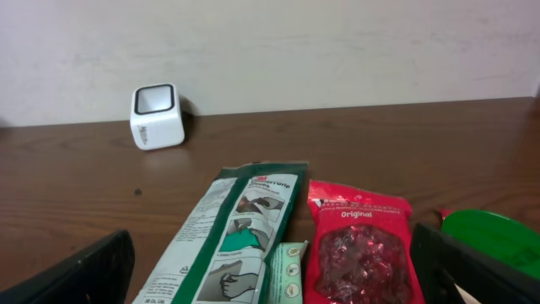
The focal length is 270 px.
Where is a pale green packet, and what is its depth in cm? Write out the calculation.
Position in the image: (285, 277)
Edge pixels: (272, 271), (300, 273)
Size in pixels = √((300 - 272)² + (273 - 271)²) = 28 px
Actual size ≈ 2.5 cm
Depth = focal length × actual size / size in pixels = 270 × 2.5 / 28 = 24.1 cm
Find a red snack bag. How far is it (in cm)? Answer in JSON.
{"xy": [360, 269], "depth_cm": 23.5}
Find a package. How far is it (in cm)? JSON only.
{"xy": [216, 257], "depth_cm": 25.1}
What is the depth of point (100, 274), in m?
0.073
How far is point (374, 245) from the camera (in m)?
0.249
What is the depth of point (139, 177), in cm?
43.3
